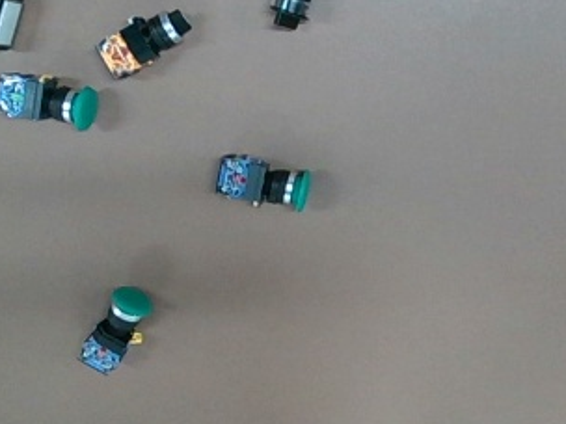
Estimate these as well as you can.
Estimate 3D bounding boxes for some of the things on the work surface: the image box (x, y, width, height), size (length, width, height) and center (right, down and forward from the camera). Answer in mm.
blue motor with green cap: [216, 154, 95, 58]; [80, 38, 31]; [-16, -29, 634] mm
blue motor with green cap: [80, 286, 73, 88]; [82, 42, 34]; [-147, 106, 675] mm

